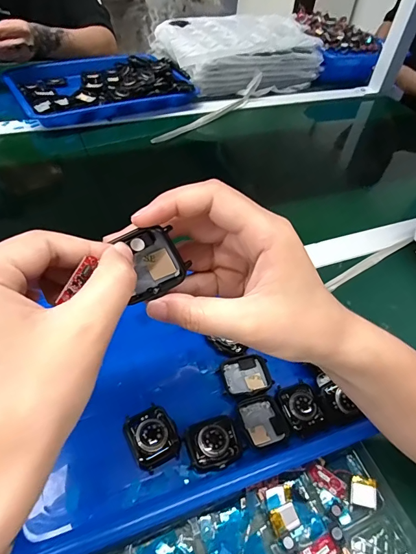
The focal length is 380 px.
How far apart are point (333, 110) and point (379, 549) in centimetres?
90.3

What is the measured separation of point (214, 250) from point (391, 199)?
1354 mm

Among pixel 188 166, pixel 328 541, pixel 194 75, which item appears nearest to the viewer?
pixel 328 541

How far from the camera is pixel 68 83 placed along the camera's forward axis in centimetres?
79.0

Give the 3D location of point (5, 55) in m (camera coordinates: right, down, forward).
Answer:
(-0.380, -0.417, 0.714)

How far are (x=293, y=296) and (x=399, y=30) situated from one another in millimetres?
897

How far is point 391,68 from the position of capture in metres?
0.851

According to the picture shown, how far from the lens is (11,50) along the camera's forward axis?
2.341 ft

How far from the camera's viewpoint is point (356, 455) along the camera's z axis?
32.6cm

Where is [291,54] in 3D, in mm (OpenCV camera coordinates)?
(185, -491, 837)

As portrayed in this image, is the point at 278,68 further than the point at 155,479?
Yes

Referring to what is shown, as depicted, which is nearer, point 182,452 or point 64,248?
point 64,248

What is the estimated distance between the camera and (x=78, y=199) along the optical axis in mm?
1226

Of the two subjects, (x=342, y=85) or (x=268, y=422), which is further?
(x=342, y=85)

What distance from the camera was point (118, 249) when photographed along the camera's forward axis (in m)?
0.183

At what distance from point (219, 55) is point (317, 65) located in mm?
248

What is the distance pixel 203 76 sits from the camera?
2.562 ft

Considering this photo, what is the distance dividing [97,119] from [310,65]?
0.501 metres

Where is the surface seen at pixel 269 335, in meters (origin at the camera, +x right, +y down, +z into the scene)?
(0.032, 0.030, 0.195)

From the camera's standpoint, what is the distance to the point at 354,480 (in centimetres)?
31.1

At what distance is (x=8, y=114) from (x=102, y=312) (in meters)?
0.697

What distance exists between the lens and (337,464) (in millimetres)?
330

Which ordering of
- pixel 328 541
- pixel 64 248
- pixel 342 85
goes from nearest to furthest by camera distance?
pixel 64 248
pixel 328 541
pixel 342 85
